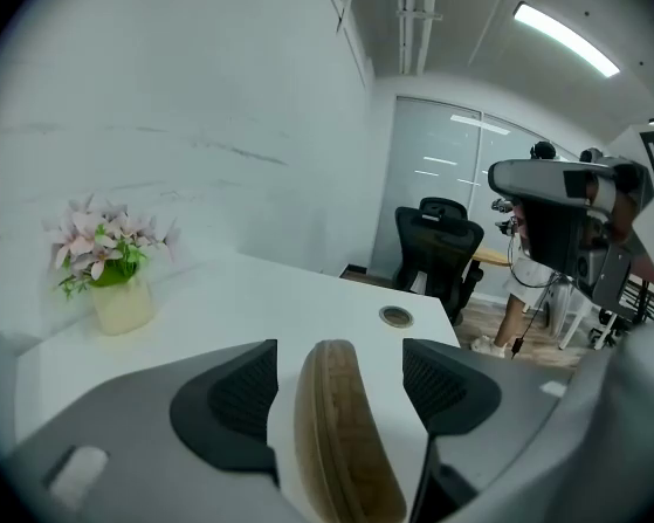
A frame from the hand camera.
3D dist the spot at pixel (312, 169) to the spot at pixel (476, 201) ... 200.7 cm
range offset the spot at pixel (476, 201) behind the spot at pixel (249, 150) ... 116.1 cm
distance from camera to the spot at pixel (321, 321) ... 28.5 cm
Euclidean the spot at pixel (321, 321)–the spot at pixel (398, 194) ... 201.9 cm
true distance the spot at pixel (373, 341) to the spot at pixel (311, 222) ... 83.0 cm
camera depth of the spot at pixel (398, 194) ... 189.5 cm
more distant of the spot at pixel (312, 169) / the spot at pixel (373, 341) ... the spot at pixel (312, 169)
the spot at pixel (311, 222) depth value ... 98.8 cm
